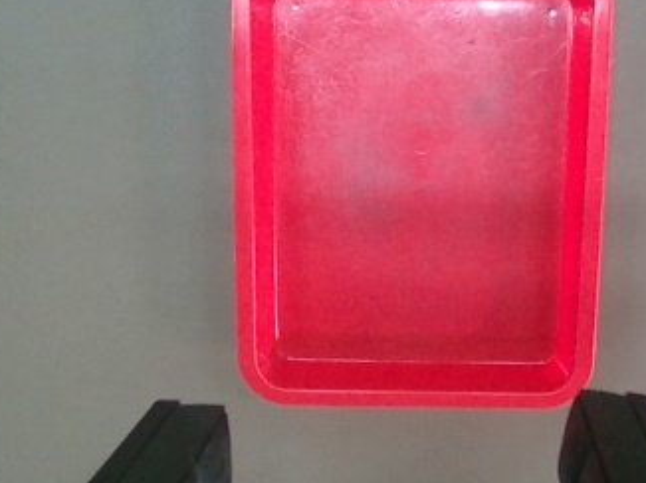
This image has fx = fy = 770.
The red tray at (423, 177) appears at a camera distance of 0.571 metres.
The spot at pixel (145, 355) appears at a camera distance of 0.640 metres.
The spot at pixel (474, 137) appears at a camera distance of 0.558 metres.
